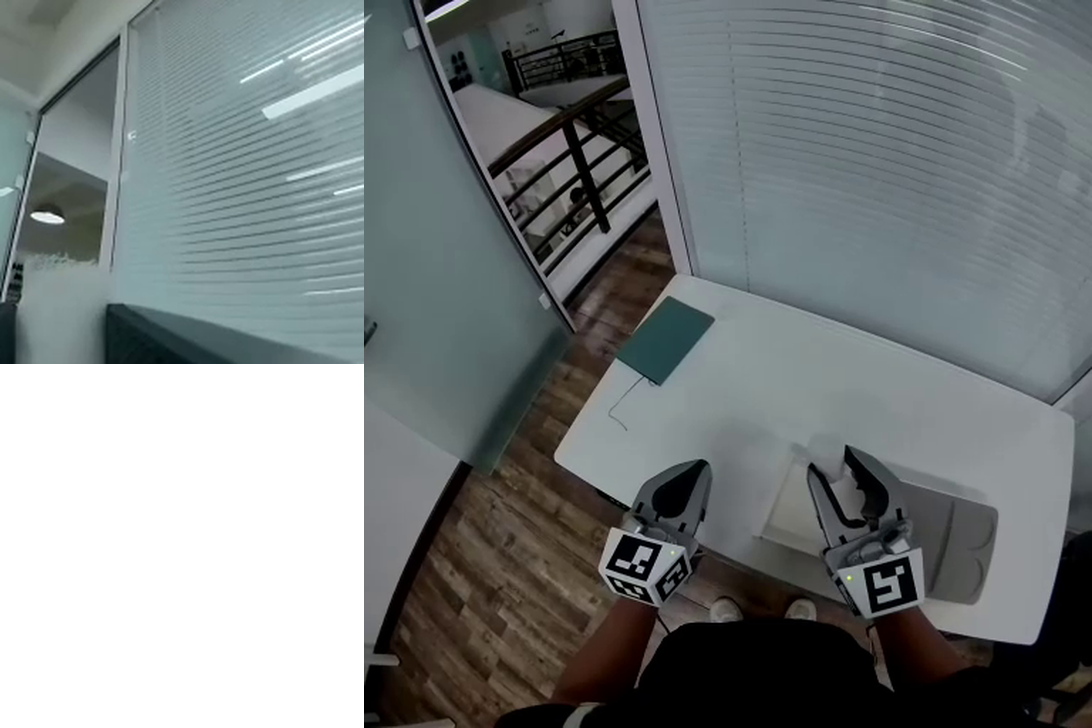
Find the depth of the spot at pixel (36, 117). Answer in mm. 1560
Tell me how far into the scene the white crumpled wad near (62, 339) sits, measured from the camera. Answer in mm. 93
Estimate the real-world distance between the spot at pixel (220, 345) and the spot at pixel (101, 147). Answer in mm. 2378
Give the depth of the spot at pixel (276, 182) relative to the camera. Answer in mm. 566
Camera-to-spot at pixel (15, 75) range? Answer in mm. 1633
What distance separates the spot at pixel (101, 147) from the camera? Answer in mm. 2324
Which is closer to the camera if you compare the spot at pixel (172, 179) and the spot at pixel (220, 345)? spot at pixel (220, 345)
